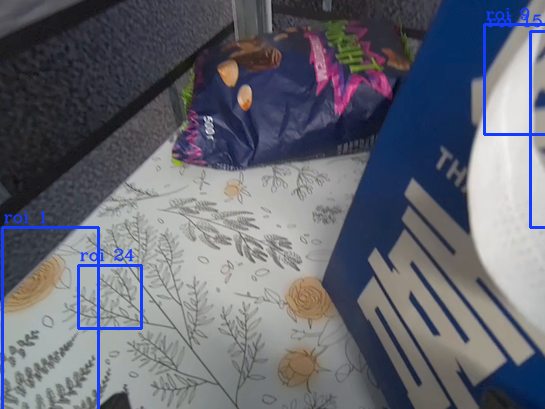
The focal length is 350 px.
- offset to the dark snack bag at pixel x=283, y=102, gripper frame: left 13 millimetres / up 34 millimetres / forward 209 millimetres
